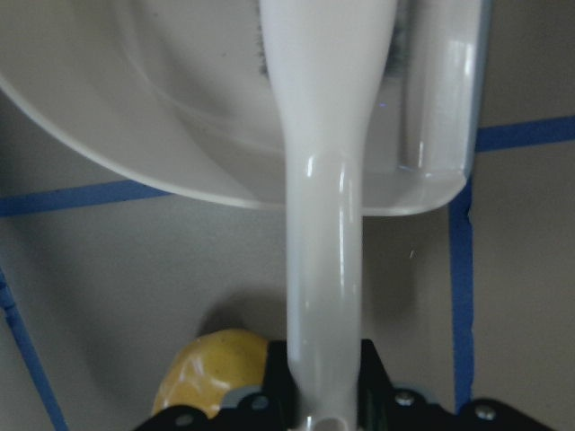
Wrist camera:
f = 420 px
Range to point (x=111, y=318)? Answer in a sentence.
Relative to the camera, point (x=111, y=318) sits at a depth of 222 mm.

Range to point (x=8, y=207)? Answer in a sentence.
Relative to the camera, point (x=8, y=207) sits at a depth of 206 mm.

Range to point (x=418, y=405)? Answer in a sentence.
Relative to the camera, point (x=418, y=405) sits at a depth of 110 mm.

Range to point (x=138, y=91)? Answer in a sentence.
Relative to the camera, point (x=138, y=91) sits at a depth of 165 mm.

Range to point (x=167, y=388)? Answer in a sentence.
Relative to the camera, point (x=167, y=388) sits at a depth of 185 mm.

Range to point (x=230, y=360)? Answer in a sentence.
Relative to the camera, point (x=230, y=360) sits at a depth of 181 mm.

